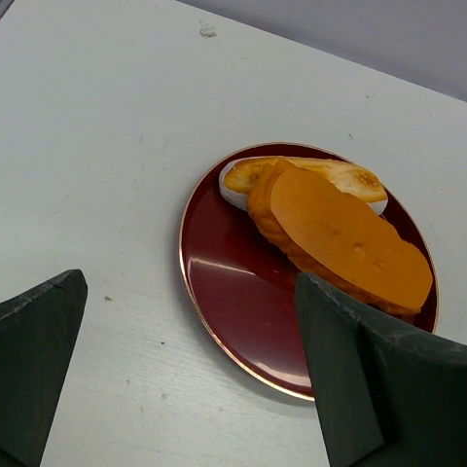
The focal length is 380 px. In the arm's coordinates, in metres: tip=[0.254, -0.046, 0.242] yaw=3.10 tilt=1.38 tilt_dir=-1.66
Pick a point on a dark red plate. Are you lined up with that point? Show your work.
Dark red plate: at (240, 281)
Spot straight below the gripper: (135, 371)
Offset right in the picture ≈ 0.100 m
Offset up in the picture ≈ 0.093 m
Picture right, in the arm's axes = (cos(yaw), sin(yaw)) = (cos(3.10), sin(3.10)) = (-0.999, 0.042)
Picture up, in the arm's axes = (-sin(yaw), cos(yaw)) = (-0.042, -0.999)
Move = offset right * picture right + offset up * picture up = 0.100 * (-0.999, 0.042) + 0.093 * (-0.042, -0.999) = (-0.104, -0.089) m
Target = tip + move = (0.254, -0.046) + (-0.104, -0.089) = (0.150, -0.135) m
Distance to move = sqrt((-0.104)^2 + (-0.089)^2) = 0.137 m
Lined up (within 0.02 m)? 0.137 >= 0.02, so no
